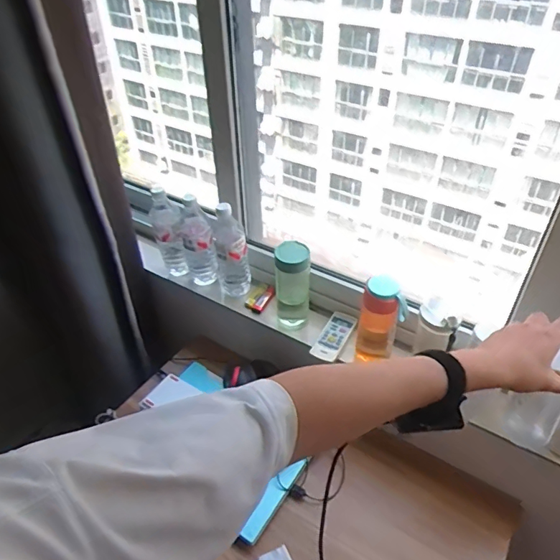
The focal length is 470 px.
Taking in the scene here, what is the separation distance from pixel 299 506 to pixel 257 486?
0.608 m

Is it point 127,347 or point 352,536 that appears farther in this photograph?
point 127,347

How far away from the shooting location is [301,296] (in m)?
1.028

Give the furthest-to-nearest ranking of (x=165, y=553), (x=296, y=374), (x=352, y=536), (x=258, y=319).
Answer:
(x=258, y=319)
(x=352, y=536)
(x=296, y=374)
(x=165, y=553)

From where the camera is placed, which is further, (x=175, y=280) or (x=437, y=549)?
(x=175, y=280)

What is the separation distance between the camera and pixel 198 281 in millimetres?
1155

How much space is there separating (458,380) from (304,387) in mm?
165

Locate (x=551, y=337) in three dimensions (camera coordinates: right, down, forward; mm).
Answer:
(308, 66, 533)

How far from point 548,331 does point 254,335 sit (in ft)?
2.291

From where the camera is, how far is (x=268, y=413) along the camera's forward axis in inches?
14.56

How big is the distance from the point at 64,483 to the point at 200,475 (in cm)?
8.7

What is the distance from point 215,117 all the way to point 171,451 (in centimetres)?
78.2

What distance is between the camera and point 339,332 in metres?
1.001

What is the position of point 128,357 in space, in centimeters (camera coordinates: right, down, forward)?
(-38.6, 19.6, 119.3)

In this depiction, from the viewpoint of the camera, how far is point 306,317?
1.023 meters

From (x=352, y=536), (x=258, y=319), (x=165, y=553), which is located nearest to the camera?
(x=165, y=553)

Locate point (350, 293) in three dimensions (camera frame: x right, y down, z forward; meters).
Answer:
(0.157, 0.029, 1.040)

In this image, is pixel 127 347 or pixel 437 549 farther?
pixel 127 347

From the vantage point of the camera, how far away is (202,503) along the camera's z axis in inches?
12.12

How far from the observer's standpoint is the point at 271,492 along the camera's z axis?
88.3 centimetres

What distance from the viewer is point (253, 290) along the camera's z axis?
1114 millimetres

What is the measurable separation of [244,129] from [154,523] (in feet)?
2.865

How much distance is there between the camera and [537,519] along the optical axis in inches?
45.38
